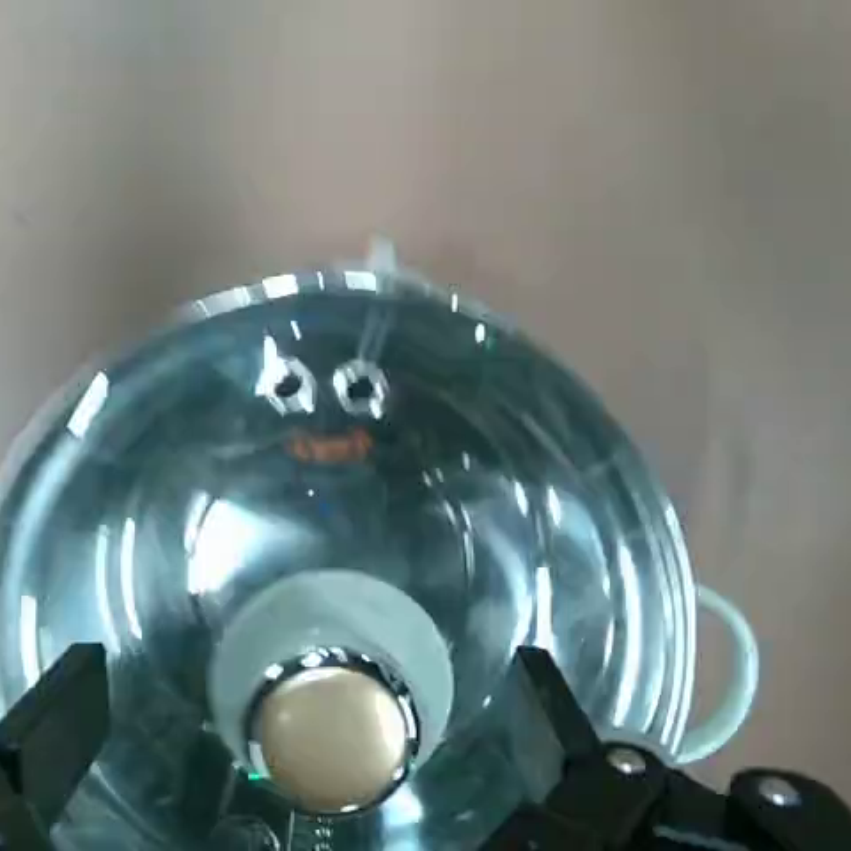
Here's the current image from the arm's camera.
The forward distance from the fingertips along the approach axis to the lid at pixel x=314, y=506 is 8.5 cm.
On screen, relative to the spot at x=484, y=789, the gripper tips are higher.
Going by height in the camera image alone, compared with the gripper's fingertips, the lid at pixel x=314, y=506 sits higher.
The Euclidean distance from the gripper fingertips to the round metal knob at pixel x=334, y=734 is 1.7 cm.
